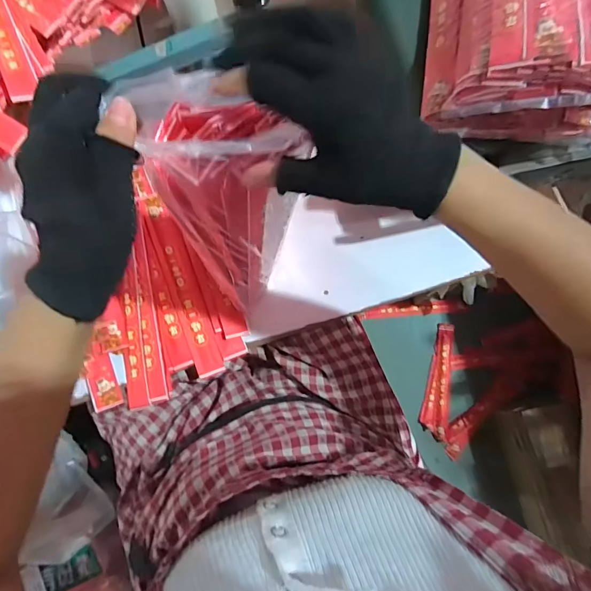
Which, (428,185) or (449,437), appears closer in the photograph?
(428,185)

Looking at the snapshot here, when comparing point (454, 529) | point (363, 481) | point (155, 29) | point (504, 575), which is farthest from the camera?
point (155, 29)

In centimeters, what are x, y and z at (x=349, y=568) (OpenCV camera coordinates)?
(3.0, 15.3, 22.2)

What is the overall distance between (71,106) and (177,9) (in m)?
0.411

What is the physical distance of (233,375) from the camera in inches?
21.67

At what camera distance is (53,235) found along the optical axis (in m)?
0.233

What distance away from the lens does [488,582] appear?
0.205 metres

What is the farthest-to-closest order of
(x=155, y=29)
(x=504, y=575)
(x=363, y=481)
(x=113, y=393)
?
(x=155, y=29)
(x=113, y=393)
(x=363, y=481)
(x=504, y=575)

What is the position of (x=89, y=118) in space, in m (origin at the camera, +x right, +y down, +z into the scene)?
(-0.115, -0.099, 0.222)

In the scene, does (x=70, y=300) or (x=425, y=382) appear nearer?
(x=70, y=300)

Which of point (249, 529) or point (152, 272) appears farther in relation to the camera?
point (152, 272)

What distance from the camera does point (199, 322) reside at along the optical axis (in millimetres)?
531

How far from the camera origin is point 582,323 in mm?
280

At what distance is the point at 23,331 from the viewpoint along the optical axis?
0.806 ft

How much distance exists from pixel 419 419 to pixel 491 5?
2.654 feet

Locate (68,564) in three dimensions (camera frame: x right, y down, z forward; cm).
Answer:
(-40.3, 47.8, 70.7)

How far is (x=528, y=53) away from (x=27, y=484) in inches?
20.62

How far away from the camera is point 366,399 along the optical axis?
0.514 m

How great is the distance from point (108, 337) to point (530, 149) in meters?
0.565

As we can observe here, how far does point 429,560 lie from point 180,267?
443 millimetres

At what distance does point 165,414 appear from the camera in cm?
51.9

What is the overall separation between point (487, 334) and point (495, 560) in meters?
0.835

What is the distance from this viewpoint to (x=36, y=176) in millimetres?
223
